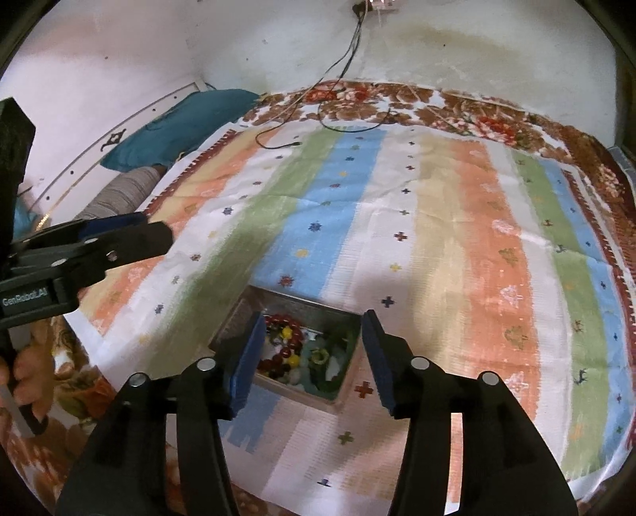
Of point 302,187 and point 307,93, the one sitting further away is point 307,93.
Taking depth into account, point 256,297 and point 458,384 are 9.8 inches apart.
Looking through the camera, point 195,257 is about 15.8 inches away.
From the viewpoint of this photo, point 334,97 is 32.6 inches away.
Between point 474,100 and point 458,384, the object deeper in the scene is point 474,100.
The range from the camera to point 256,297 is 11.2 inches.
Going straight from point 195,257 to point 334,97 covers 32.5 inches.
